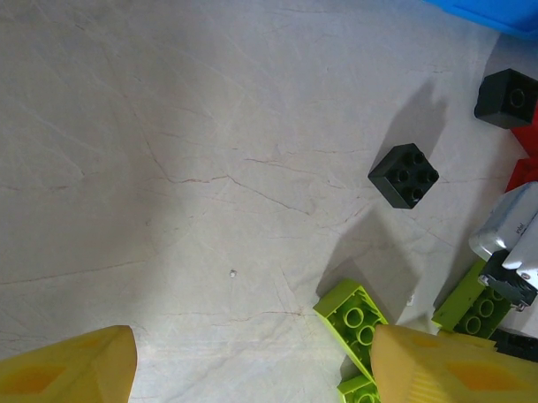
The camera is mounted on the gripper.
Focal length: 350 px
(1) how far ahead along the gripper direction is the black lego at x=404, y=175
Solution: 5.6 inches
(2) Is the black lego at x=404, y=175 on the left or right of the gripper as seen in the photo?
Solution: right
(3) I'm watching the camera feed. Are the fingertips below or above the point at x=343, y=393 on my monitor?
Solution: above
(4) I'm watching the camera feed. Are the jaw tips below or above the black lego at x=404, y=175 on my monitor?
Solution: below
